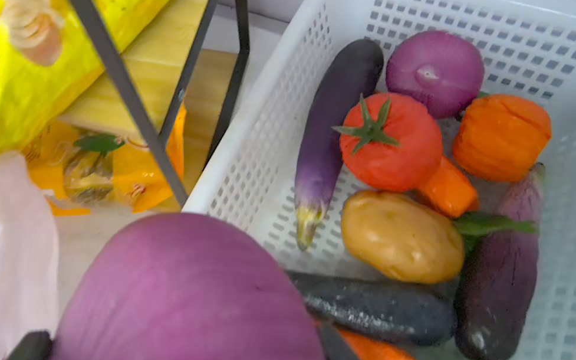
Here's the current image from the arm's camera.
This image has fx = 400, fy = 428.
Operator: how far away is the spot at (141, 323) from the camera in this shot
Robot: I'd estimate 7.0 centimetres.
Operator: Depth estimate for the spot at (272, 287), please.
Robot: Depth: 8.4 centimetres.
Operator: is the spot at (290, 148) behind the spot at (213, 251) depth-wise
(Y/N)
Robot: Y
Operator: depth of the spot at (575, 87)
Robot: Somewhere near 40.1 centimetres.
